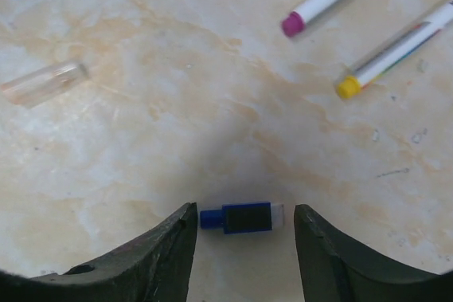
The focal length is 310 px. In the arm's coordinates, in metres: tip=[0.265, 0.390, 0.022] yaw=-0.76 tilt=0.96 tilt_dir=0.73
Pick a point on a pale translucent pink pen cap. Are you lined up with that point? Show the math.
Pale translucent pink pen cap: at (34, 88)
Going straight down, the gripper lands at: (246, 211)
Offset right in the picture ≈ -0.100 m
Offset up in the picture ≈ 0.057 m
Picture right, in the arm's axes = (cos(yaw), sin(yaw)) = (cos(-0.76), sin(-0.76)) = (0.725, -0.689)
Picture up, in the arm's axes = (-sin(yaw), cos(yaw)) = (0.689, 0.725)
Move = offset right × picture right + offset up × picture up = -0.100 × (0.725, -0.689) + 0.057 × (0.689, 0.725) = (-0.033, 0.110) m
Goal = tip + move = (0.265, 0.390) + (-0.033, 0.110) = (0.232, 0.500) m
Length of the move = √((-0.033)² + 0.110²) = 0.115 m
Lined up (within 0.02 m)? 0.115 ≥ 0.02, so no
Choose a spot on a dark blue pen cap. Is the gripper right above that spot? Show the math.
Dark blue pen cap: at (211, 218)
Going straight down, the gripper lands at: (246, 211)
Offset right in the picture ≈ -0.016 m
Offset up in the picture ≈ -0.003 m
Picture right, in the arm's axes = (cos(yaw), sin(yaw)) = (cos(-0.76), sin(-0.76)) = (0.725, -0.689)
Picture up, in the arm's axes = (-sin(yaw), cos(yaw)) = (0.689, 0.725)
Move = offset right × picture right + offset up × picture up = -0.016 × (0.725, -0.689) + (-0.003) × (0.689, 0.725) = (-0.014, 0.009) m
Goal = tip + move = (0.265, 0.390) + (-0.014, 0.009) = (0.251, 0.399) m
Length of the move = √((-0.014)² + 0.009²) = 0.017 m
Lined up (within 0.02 m)? 0.017 < 0.02, so yes
